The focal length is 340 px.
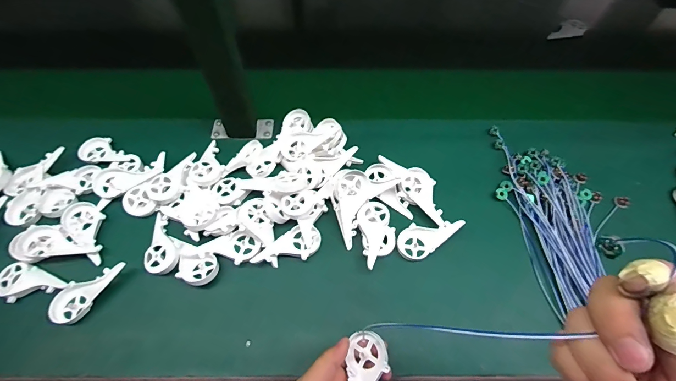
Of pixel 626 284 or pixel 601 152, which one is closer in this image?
pixel 626 284

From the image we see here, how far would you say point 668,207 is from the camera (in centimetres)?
49.6

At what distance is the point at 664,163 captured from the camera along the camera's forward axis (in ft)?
1.749

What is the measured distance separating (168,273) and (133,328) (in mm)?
71

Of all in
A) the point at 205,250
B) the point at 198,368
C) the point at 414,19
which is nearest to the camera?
the point at 198,368

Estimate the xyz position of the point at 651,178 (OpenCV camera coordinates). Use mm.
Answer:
(484, -18, 517)

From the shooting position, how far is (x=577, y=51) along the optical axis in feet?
3.668

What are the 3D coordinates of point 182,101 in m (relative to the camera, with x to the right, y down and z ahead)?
(-0.510, -0.290, 1.097)

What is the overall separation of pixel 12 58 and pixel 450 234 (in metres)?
1.825

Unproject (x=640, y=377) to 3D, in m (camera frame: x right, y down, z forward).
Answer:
(0.170, 0.105, 0.189)

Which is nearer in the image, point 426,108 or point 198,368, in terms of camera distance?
point 198,368

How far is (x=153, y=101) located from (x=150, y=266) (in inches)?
31.10

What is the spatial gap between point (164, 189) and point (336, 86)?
1.579 feet

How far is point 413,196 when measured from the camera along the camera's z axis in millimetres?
486

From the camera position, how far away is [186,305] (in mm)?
412

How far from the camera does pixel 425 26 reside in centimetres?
126.3

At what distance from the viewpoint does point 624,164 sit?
534 millimetres

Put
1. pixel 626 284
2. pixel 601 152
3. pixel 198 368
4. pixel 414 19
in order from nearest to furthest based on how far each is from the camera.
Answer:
pixel 626 284, pixel 198 368, pixel 601 152, pixel 414 19

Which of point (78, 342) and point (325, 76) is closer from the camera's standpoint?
point (78, 342)

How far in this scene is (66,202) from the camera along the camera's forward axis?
481 mm

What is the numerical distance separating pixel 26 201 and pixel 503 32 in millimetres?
1336

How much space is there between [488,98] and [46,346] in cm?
87.0

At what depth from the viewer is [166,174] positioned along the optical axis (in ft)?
1.581
